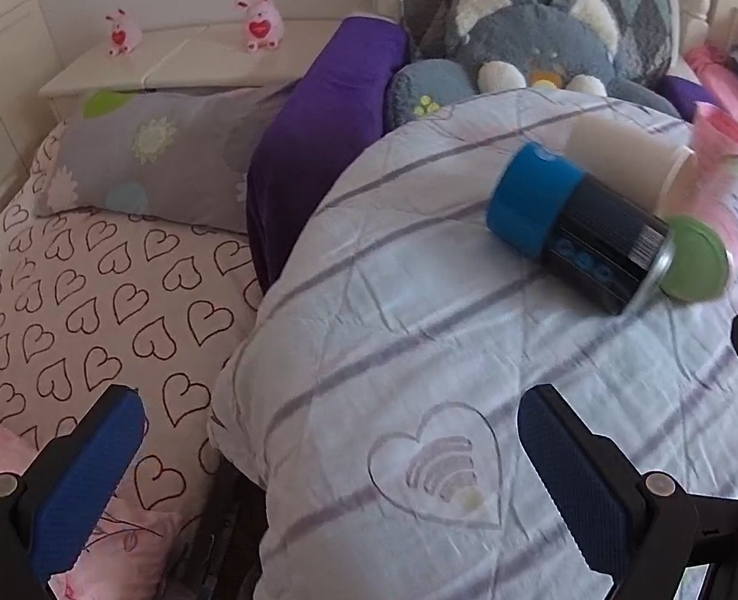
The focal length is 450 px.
Which of the embroidered heart at (437, 466) and pixel (146, 148) is at the front, depth-wise? the embroidered heart at (437, 466)
Between pixel (603, 531) and pixel (231, 276), what's closest to the camera? pixel (603, 531)
need distance pixel (643, 33) to the embroidered heart at (437, 466)
Roughly is fine. about 1076 mm
how far between pixel (146, 148) and pixel (217, 75)
Roughly is fine. about 265 mm
How far is pixel (179, 144) from me, looking through this camera? Roughly is fine. about 874 mm
the depth at pixel (408, 160)? Roughly is fine. about 343 mm
please estimate depth for pixel (643, 33)
Roughly is fine. about 771 mm
Depth reading at pixel (217, 75)? Roughly is fine. about 970 mm
